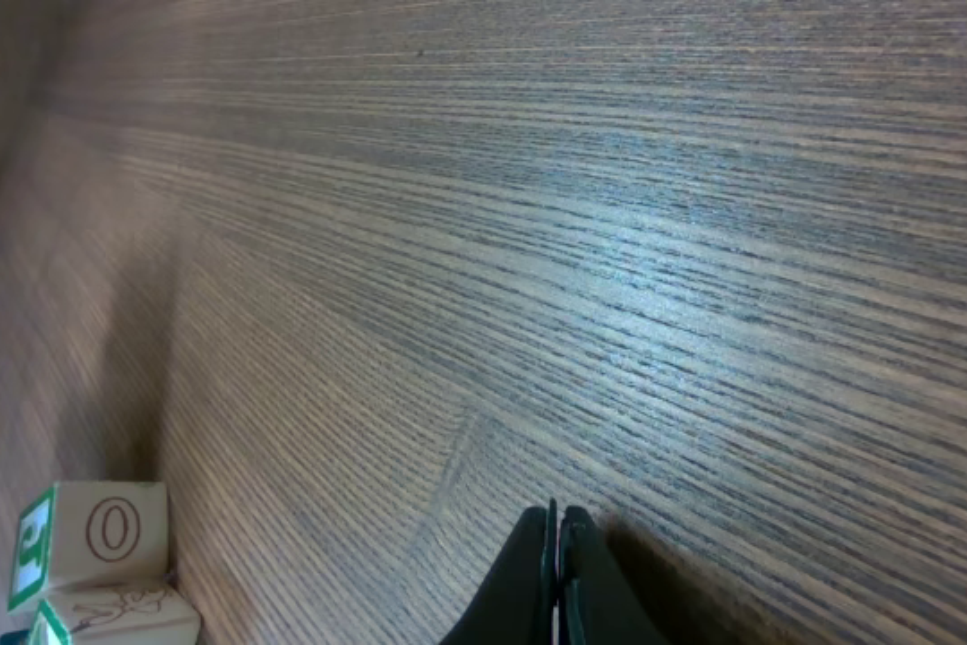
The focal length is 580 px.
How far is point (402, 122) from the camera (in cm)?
15.6
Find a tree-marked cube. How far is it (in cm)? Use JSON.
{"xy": [131, 611], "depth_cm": 15.6}
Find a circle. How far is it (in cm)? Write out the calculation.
Location: (111, 522)
Edge pixels: (113, 497), (113, 561)
Span in pixels = 561 − 497 = 64 px
Actual span ≈ 1.9 cm
Distance from the camera = focal length × actual span / span in pixels = 580 × 1.9 / 64 = 17.2 cm
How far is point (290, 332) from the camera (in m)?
0.17
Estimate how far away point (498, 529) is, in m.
0.11
